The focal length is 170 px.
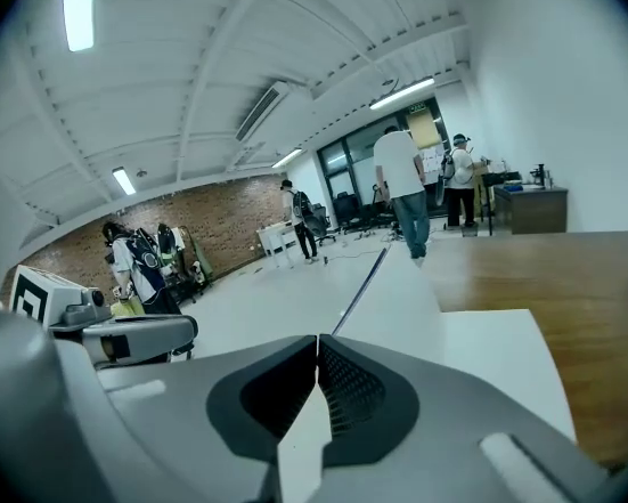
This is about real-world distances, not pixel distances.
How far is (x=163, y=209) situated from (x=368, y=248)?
15.158 ft

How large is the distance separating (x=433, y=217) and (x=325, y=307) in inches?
129.80

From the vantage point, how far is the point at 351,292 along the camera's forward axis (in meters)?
1.777

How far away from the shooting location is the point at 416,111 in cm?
265.7

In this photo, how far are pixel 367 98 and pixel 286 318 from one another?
13.706 feet

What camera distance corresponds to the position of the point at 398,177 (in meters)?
1.668

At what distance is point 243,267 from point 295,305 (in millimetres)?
3166

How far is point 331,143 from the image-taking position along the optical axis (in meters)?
4.331

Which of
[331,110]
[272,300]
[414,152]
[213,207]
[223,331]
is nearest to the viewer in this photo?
[414,152]

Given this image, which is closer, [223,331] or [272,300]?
[223,331]

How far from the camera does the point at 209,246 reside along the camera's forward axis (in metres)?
4.098

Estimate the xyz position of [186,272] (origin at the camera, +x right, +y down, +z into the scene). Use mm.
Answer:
(-2846, 451, 3352)

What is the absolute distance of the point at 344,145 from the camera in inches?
161.76

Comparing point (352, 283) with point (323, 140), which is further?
point (323, 140)

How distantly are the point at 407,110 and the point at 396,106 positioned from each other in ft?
0.838

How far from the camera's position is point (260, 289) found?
8.950 feet

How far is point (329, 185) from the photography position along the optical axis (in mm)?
4853

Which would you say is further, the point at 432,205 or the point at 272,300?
the point at 432,205

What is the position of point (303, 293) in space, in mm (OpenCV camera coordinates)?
(-130, 529, 2120)

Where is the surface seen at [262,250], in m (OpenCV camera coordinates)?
(-1.524, -0.036, 5.015)

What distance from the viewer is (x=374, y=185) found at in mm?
3909

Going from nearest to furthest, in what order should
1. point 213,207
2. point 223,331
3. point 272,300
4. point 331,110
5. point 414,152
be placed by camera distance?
1. point 414,152
2. point 223,331
3. point 272,300
4. point 331,110
5. point 213,207

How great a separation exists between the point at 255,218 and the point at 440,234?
453.2cm
